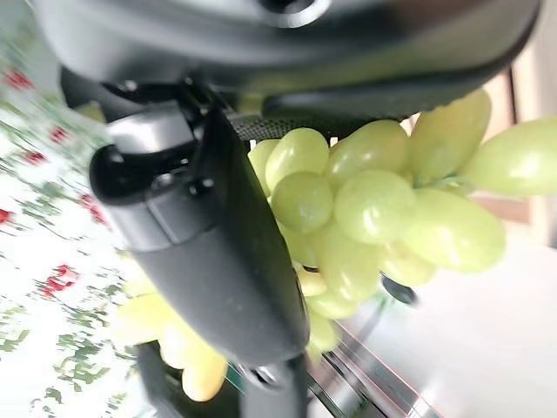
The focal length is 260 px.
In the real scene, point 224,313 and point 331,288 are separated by 1.9 in, point to point.
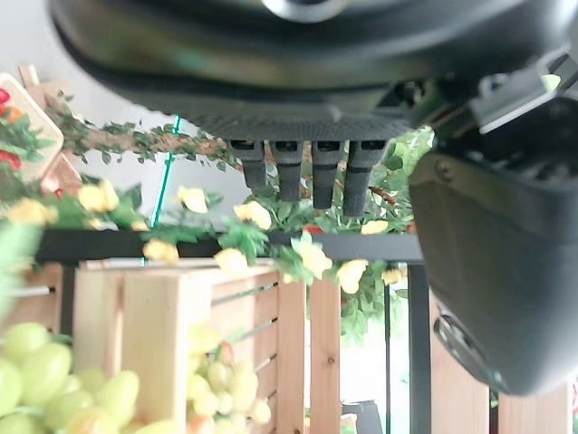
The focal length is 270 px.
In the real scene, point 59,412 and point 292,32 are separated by 7.8 in, point to point.
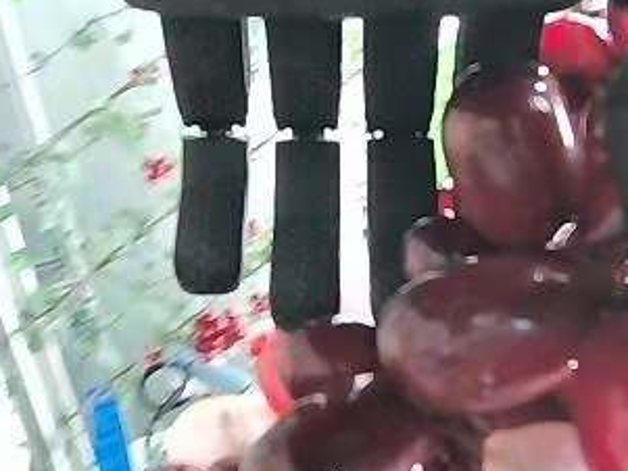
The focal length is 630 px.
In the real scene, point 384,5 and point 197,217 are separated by 2.9 in, point to point.
